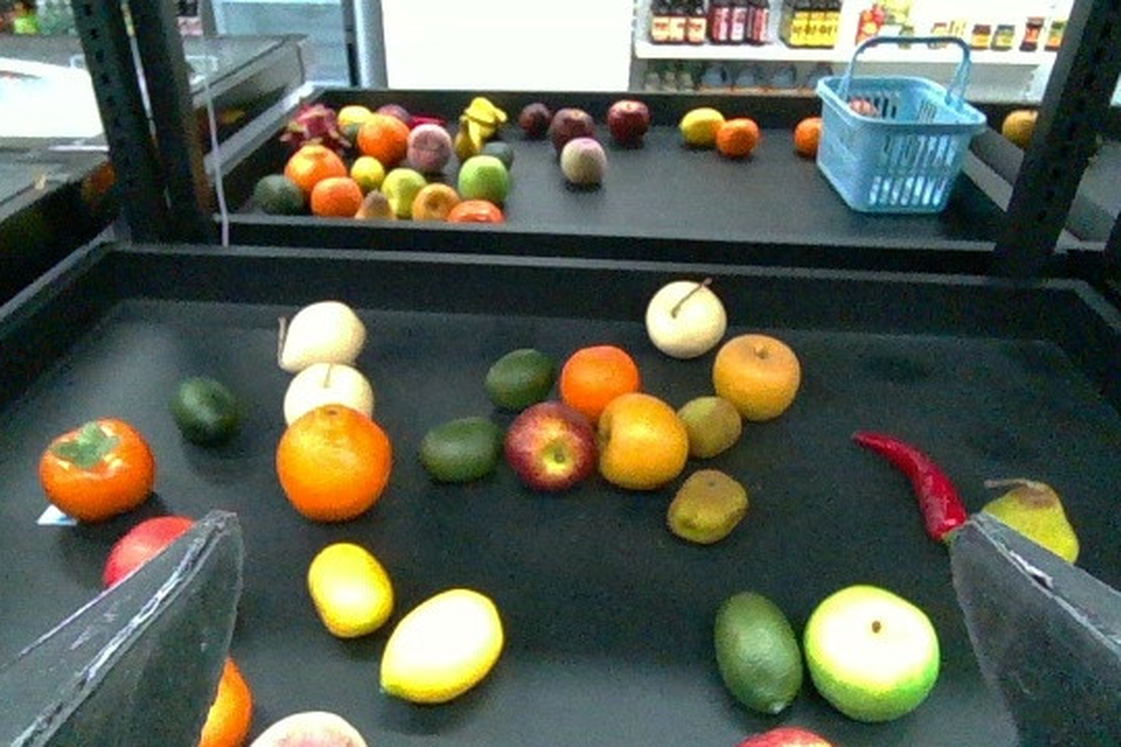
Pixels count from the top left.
quick check: the shelf near column 588, row 579 or the lemon near column 441, row 646 closer to cam? Answer: The nearer one is the lemon.
Jaw opening for the lemon near column 441, row 646? Roughly is fine. Answer: Roughly 0.07 meters.
Okay, and how long is the lemon near column 441, row 646? Roughly is fine. Answer: close to 0.09 meters
